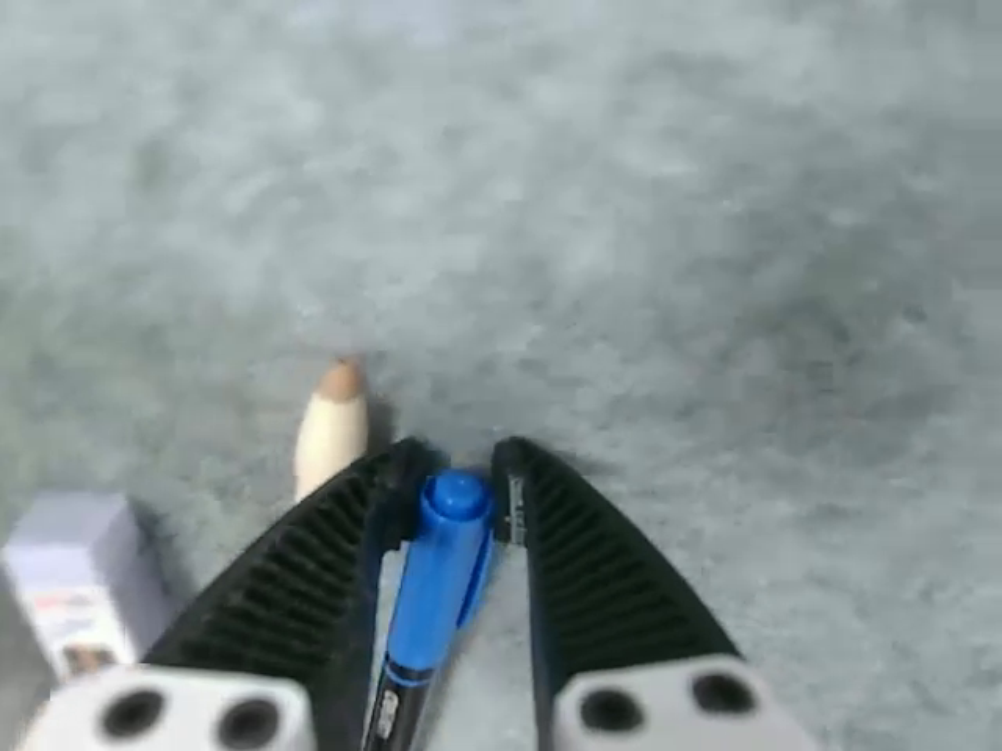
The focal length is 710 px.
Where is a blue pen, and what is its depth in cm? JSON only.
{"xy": [431, 587], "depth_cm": 12.0}
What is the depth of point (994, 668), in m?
0.139
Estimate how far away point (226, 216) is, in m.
0.102
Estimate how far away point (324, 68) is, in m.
0.091
